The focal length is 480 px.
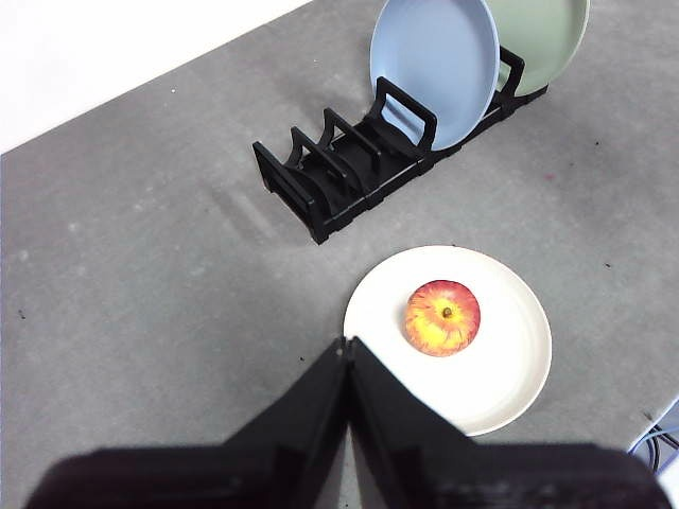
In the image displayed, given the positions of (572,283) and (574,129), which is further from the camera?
(574,129)

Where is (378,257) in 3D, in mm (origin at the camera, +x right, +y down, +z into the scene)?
(36, 2, 562)

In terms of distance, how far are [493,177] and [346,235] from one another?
0.204 meters

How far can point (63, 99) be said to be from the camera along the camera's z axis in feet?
2.326

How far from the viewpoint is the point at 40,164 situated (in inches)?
26.88

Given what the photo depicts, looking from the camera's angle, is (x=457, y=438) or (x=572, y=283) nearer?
(x=457, y=438)

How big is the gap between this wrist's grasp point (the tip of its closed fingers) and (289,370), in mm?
379

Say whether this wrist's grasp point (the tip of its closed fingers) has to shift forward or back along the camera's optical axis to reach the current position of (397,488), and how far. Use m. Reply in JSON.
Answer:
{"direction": "back", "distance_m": 0.065}

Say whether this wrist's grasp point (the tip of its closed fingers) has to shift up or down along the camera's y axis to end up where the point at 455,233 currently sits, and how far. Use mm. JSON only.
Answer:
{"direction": "up", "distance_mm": 53}

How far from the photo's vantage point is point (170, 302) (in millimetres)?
548

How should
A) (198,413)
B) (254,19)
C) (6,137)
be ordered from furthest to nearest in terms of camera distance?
(254,19), (6,137), (198,413)

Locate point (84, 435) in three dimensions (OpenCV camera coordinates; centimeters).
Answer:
(-25.7, 17.6, 47.3)

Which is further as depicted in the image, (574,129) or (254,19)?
(254,19)

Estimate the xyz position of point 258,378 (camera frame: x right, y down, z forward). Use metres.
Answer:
(-0.091, 0.125, 0.493)

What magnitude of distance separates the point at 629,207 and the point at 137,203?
610 mm

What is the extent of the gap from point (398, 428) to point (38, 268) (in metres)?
0.632

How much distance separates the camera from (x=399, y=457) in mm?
66

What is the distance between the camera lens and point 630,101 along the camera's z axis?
2.181ft

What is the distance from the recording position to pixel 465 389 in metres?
0.465

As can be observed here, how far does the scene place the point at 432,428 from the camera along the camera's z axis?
0.270 feet

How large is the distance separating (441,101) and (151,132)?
41.5cm

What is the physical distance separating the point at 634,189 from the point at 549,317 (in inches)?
8.42

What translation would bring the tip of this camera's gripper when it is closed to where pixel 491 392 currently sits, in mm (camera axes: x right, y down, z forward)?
(138, 104, 328)

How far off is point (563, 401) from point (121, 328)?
464 mm

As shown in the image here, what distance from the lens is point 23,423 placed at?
0.484 m

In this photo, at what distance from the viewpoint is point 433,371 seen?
0.476 metres

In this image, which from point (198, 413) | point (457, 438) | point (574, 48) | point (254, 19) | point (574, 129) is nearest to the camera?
point (457, 438)
